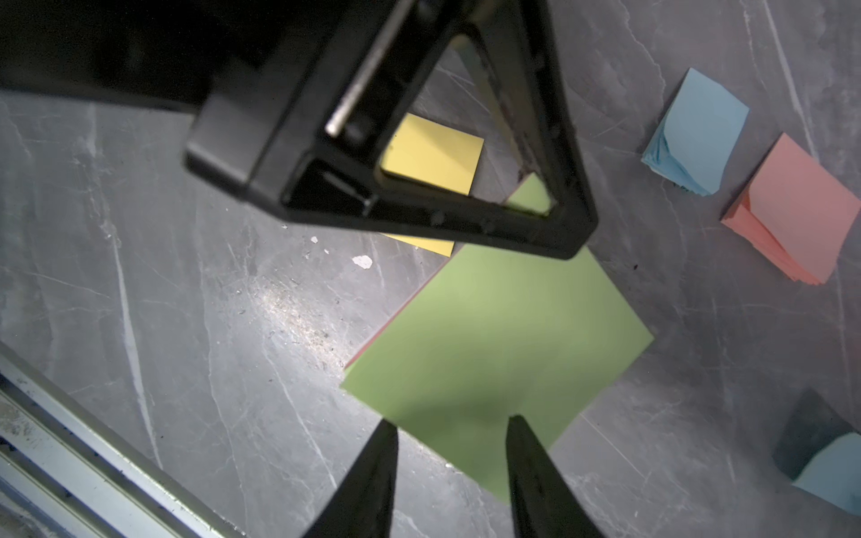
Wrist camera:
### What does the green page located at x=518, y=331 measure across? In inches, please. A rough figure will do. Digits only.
3

